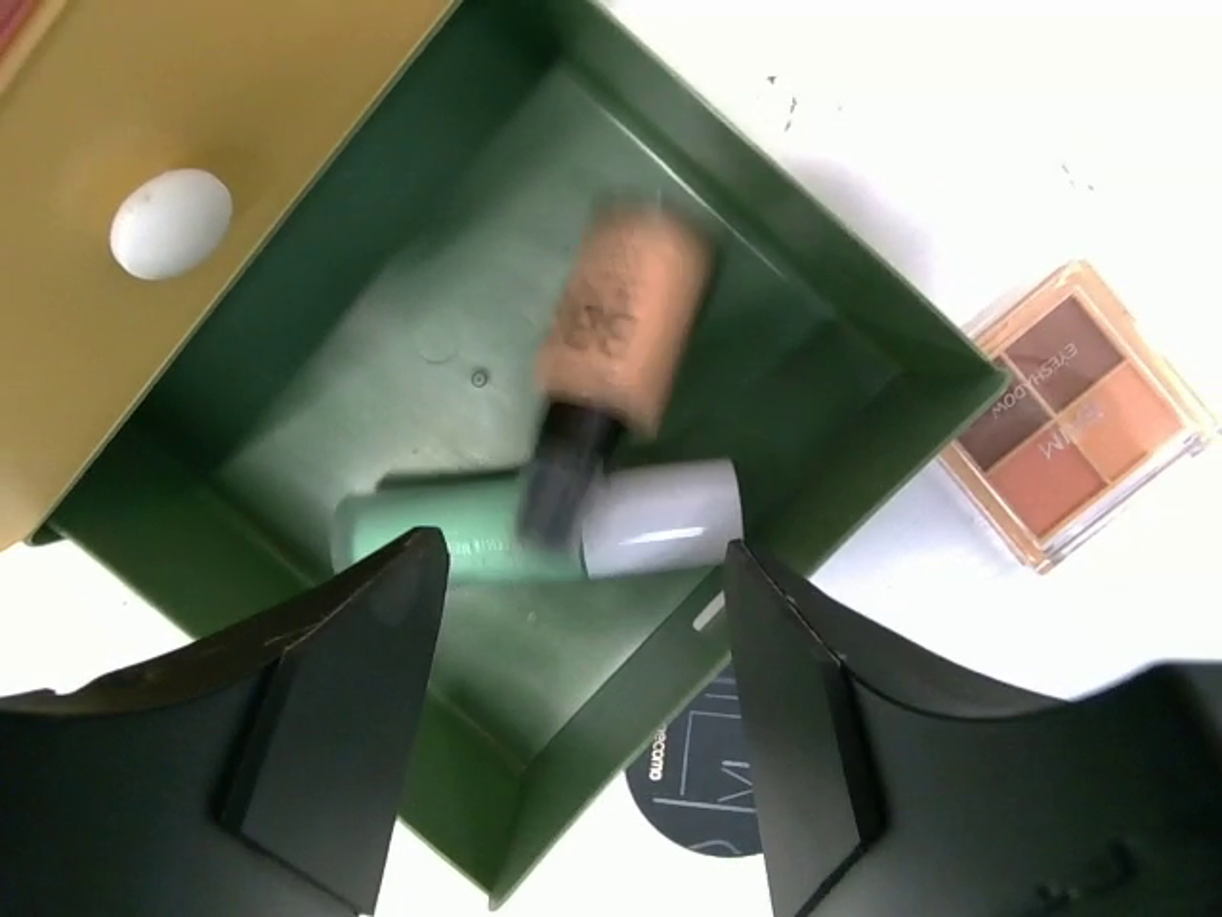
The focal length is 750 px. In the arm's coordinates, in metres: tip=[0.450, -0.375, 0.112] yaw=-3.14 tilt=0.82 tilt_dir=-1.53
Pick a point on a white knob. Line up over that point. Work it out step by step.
White knob: pixel (168, 218)
Where the gripper would land: (599, 512)
Error right in the picture: about -0.066 m
Error up in the picture: about 0.058 m
Picture right, in the arm's axes = (cos(yaw), sin(yaw)) = (cos(-3.14), sin(-3.14)) = (-1.000, -0.002)
Picture up, in the arm's axes = (-sin(yaw), cos(yaw)) = (0.002, -1.000)
Move = error right * picture right + error up * picture up = -0.066 * (-1.000, -0.002) + 0.058 * (0.002, -1.000) = (0.066, -0.058) m
Target = tip + move = (0.450, -0.375) + (0.066, -0.058) = (0.516, -0.433) m
Length of the move = sqrt(0.066^2 + (-0.058)^2) = 0.088 m
Lined up to begin with (within 0.02 m)? 0.088 >= 0.02, so no
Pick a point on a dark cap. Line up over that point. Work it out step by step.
Dark cap: pixel (568, 465)
Where the gripper would land: (599, 512)
Error right in the picture: about -0.008 m
Error up in the picture: about 0.014 m
Picture right, in the arm's axes = (cos(yaw), sin(yaw)) = (cos(-3.14), sin(-3.14)) = (-1.000, -0.002)
Picture up, in the arm's axes = (-sin(yaw), cos(yaw)) = (0.002, -1.000)
Move = error right * picture right + error up * picture up = -0.008 * (-1.000, -0.002) + 0.014 * (0.002, -1.000) = (0.008, -0.014) m
Target = tip + move = (0.450, -0.375) + (0.008, -0.014) = (0.458, -0.389) m
Length of the move = sqrt(0.008^2 + (-0.014)^2) = 0.016 m
Lined up to begin with (within 0.02 m)? 0.016 < 0.02, so yes
